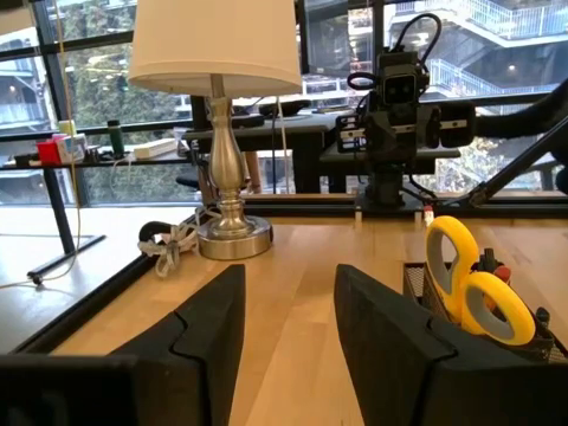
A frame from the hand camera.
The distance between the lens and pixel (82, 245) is 3.0 meters.
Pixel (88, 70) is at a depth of 3.5 meters.
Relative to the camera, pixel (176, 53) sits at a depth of 0.5 meters.
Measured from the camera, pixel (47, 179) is 2.6 meters away.
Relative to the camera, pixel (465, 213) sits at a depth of 0.7 meters.
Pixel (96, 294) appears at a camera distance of 0.5 meters.
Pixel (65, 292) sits 2.2 meters from the camera.
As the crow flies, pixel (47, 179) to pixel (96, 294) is 2.6 meters.
